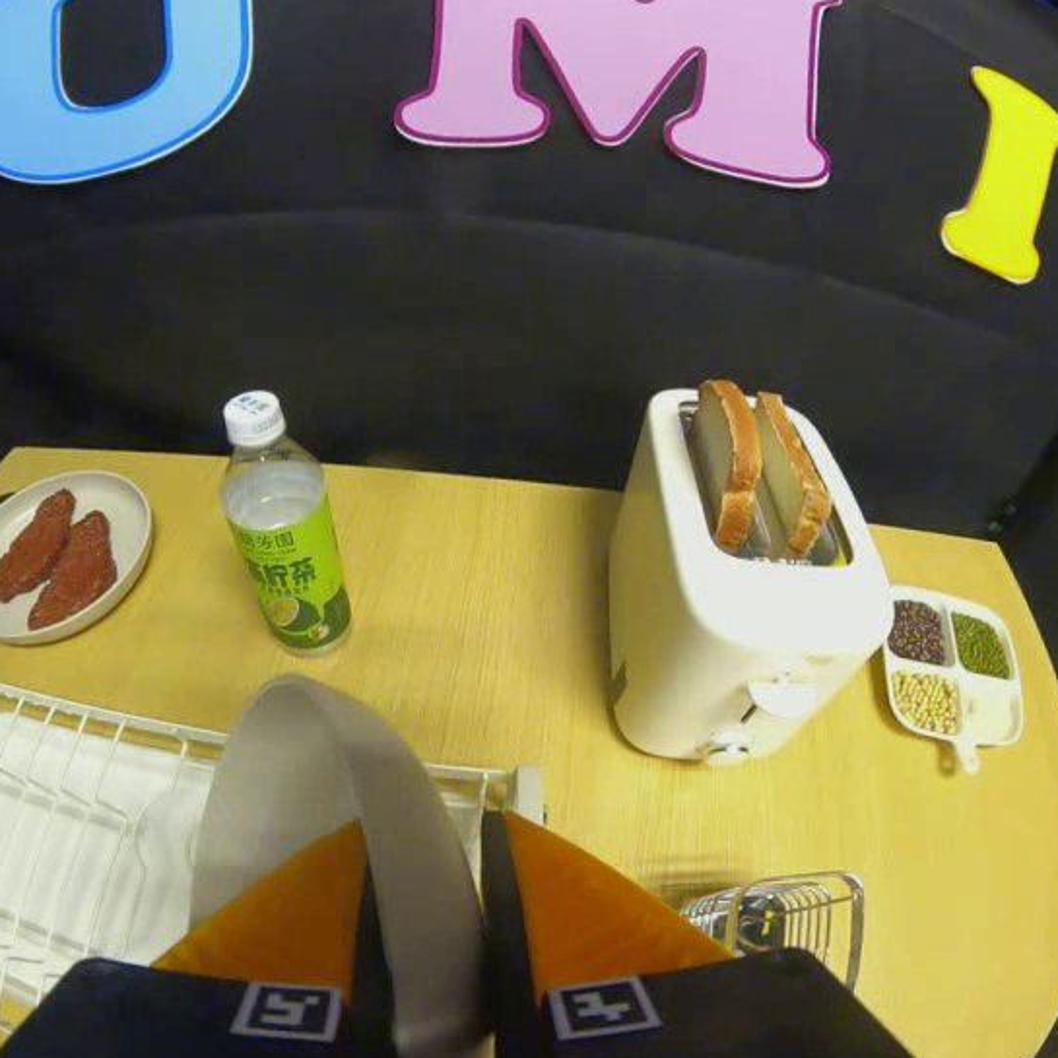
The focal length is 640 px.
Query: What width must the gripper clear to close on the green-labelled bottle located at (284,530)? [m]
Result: About 0.054 metres.
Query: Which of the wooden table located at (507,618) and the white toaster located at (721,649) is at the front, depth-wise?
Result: The white toaster.
